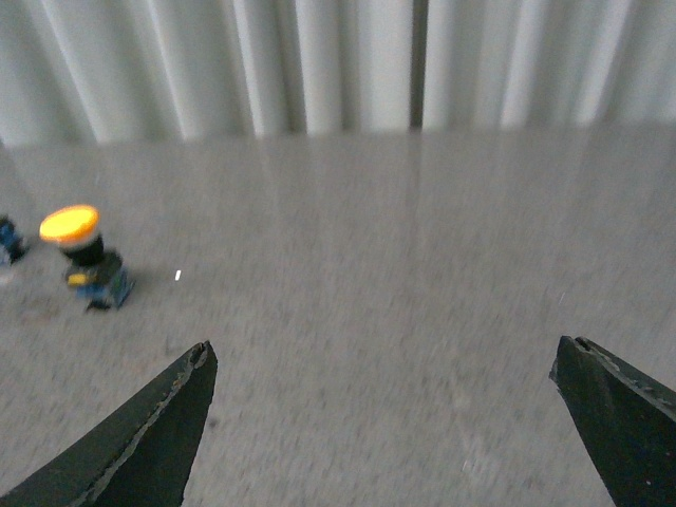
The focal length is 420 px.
- State the lateral offset of the yellow button at pixel 71,223 with respect to the gripper tips.
- 19.4 centimeters to the left
- For this image, determine the depth of the yellow button at pixel 71,223.
- roughly 29.0 centimeters
